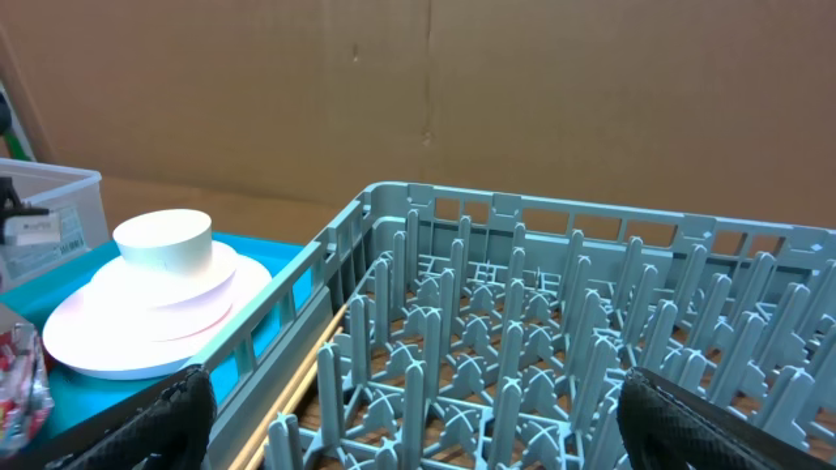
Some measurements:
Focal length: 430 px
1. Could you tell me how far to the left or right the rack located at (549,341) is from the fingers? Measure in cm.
11.2 centimeters to the right.
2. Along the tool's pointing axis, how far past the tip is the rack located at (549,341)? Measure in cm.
21.6 centimeters.
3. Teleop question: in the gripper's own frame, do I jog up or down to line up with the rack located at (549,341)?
Down.
